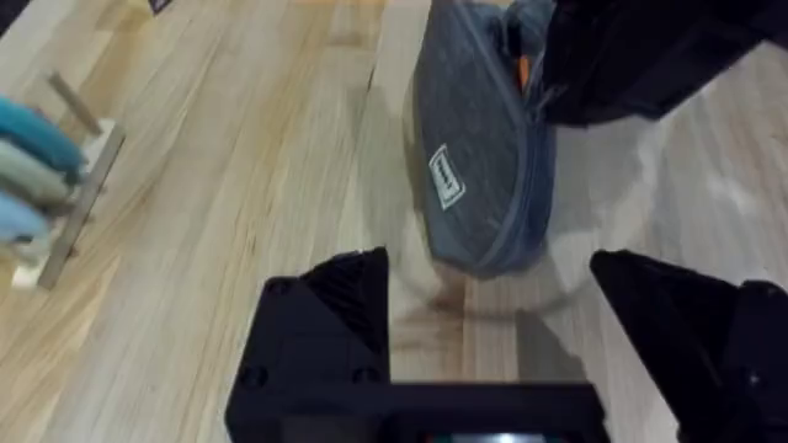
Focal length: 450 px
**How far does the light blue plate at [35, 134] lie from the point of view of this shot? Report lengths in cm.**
25cm

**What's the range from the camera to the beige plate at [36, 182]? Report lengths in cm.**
25cm

